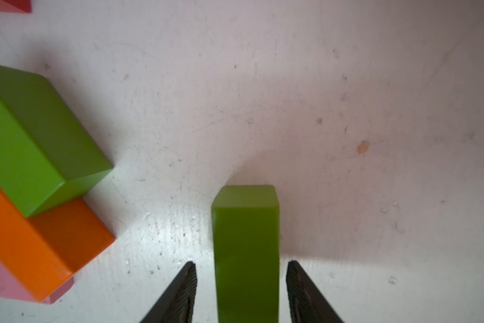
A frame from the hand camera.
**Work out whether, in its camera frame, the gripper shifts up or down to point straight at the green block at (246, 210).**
up

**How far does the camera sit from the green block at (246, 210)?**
around 80 mm

